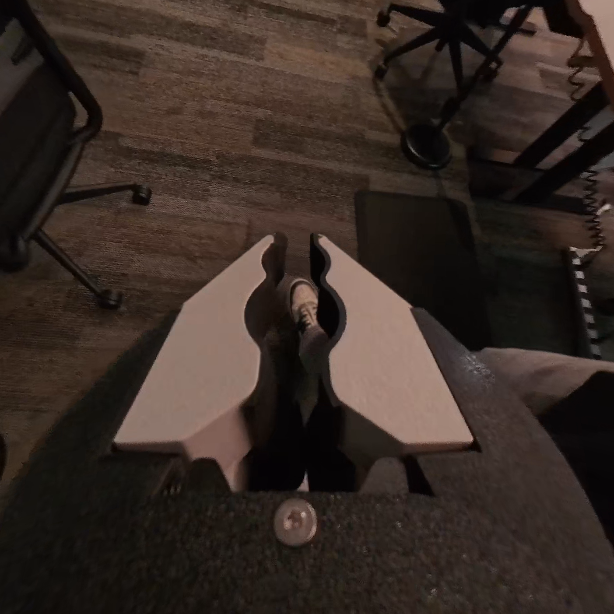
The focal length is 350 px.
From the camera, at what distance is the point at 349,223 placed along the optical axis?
1.372m

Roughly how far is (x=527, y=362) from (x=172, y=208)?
46.60 inches

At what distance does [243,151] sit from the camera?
4.488 ft

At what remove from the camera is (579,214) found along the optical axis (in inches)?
63.60

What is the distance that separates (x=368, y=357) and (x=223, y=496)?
0.042 m

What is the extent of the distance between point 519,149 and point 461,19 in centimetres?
65.7

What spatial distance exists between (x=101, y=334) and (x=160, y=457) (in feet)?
3.914

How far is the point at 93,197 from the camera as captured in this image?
1197mm

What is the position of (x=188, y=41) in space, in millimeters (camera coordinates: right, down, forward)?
(-530, -1201, 1473)

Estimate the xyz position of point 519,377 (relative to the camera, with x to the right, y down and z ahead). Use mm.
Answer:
(244, 77, 419)

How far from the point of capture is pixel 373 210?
1.407 meters

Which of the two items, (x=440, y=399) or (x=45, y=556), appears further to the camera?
(x=440, y=399)

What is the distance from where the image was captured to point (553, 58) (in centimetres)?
194.8

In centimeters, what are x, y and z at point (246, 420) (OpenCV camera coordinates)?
(-1.2, 2.2, 7.1)

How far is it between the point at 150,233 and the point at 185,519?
1300mm

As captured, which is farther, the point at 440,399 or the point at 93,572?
the point at 440,399

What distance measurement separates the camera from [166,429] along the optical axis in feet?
0.222

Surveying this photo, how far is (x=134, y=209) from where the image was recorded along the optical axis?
1.215 meters

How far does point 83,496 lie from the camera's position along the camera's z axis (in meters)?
0.058

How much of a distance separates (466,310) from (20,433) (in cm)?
148.0
